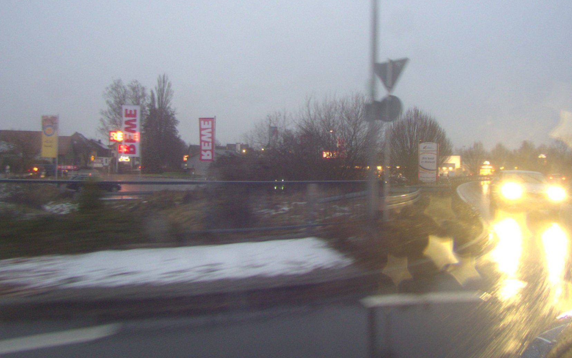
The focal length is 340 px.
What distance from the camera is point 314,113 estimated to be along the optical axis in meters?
21.6

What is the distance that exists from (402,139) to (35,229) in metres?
31.5

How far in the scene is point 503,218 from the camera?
1084cm

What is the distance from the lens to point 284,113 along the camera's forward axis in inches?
923

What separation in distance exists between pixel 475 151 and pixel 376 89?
65.8 m

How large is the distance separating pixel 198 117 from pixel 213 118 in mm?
1409

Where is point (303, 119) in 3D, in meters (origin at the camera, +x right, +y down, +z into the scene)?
(1.13, -3.68, 21.79)

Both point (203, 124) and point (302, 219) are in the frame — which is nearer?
point (302, 219)

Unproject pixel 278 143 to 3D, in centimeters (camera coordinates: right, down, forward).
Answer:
(-46, -197, 1981)

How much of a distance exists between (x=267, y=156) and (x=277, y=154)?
4.80 feet

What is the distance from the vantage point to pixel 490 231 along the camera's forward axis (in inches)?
311

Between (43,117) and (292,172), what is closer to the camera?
(292,172)

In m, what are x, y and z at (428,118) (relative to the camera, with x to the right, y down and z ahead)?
(13.73, -5.62, 33.61)

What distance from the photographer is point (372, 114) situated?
618cm

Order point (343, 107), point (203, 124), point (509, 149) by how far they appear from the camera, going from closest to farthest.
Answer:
1. point (343, 107)
2. point (203, 124)
3. point (509, 149)

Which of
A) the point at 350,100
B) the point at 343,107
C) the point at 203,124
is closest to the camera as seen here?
the point at 343,107

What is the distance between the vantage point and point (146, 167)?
71192mm

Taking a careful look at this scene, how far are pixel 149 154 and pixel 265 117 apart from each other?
58247mm

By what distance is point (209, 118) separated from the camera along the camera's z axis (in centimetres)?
3196

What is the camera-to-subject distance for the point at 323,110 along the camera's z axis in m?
20.8

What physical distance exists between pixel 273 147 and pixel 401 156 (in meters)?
9.99

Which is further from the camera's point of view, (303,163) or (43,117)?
(43,117)

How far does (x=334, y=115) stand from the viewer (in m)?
19.6
